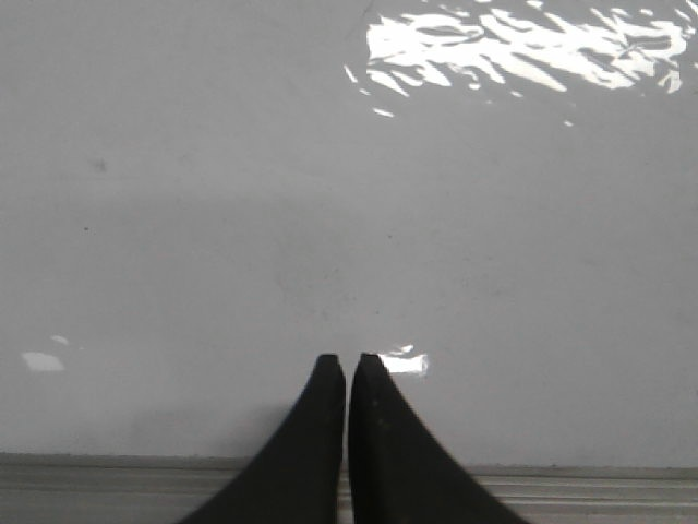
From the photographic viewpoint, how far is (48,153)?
16.2 cm

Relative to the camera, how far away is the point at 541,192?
16.1 cm

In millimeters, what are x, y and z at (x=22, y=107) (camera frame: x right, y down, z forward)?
(-98, -40, 163)

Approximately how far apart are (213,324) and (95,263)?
3.9 cm

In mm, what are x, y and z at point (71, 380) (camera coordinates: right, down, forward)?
(-80, 40, 156)

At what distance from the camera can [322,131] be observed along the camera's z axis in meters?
0.162

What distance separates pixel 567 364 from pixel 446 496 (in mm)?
103

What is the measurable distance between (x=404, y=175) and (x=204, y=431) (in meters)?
0.094

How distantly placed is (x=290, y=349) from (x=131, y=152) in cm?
7.6

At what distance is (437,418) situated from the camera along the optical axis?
0.155 meters

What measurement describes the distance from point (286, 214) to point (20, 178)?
0.080 metres

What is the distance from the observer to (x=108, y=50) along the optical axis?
0.164 meters

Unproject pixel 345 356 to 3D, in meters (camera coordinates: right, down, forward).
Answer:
(-0.001, 0.034, 0.157)

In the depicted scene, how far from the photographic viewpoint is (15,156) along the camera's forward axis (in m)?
0.162

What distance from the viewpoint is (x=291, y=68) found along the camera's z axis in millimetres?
164

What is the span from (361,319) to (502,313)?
0.041m

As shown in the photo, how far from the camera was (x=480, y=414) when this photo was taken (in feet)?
0.508

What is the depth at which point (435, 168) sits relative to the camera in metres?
0.161
